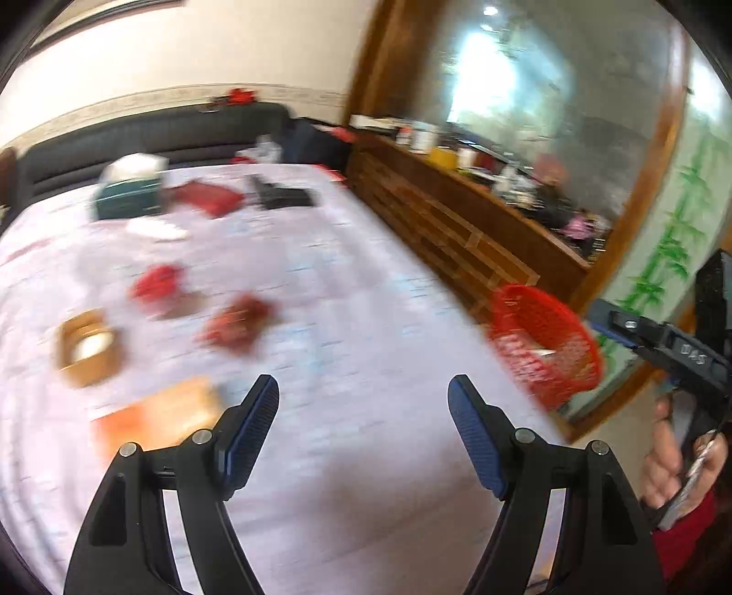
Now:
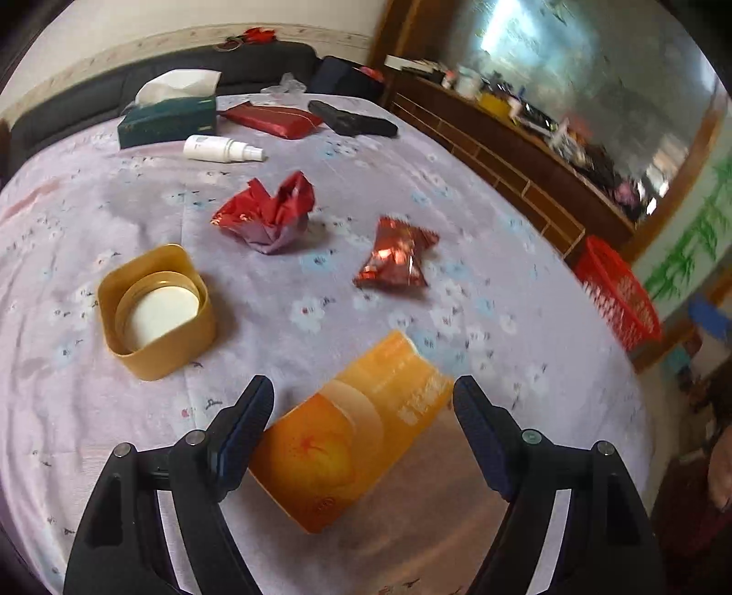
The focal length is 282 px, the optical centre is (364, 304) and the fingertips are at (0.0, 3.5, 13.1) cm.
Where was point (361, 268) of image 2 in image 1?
[205, 332]
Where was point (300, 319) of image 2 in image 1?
[160, 365]
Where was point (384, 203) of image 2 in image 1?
[261, 275]
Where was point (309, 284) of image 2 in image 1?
[174, 341]
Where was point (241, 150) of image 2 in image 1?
[170, 230]
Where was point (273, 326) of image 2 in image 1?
[143, 367]
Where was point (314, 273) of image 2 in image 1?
[181, 333]
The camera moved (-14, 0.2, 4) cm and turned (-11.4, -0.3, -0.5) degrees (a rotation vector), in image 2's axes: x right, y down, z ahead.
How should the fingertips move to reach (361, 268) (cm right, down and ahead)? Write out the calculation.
In image 1: (205, 332)
Lens distortion: too large to triangulate
Depth by eye ≈ 18.7 cm
Right of the camera = (x - centre x) * depth / focal length = (361 - 364) * 18.7 / 282 = -0.2 cm
Down from the camera = (y - centre y) * depth / focal length = (268 - 304) * 18.7 / 282 = -2.4 cm
Offset = (right, down, depth) - fingertips = (-0.2, -2.4, 18.7) - (0.0, 3.5, 13.1) = (-0.2, -5.9, 5.6) cm
Between the fingers? no
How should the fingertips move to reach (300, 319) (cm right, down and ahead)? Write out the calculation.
In image 1: (160, 365)
Lens distortion: too large to triangulate
Depth by eye ≈ 16.7 cm
Right of the camera = (x - centre x) * depth / focal length = (300 - 364) * 16.7 / 282 = -3.8 cm
Down from the camera = (y - centre y) * depth / focal length = (319 - 304) * 16.7 / 282 = 0.9 cm
Offset = (right, down, depth) - fingertips = (-3.8, 0.9, 16.7) - (0.0, 3.5, 13.1) = (-3.8, -2.6, 3.6) cm
Between the fingers? no
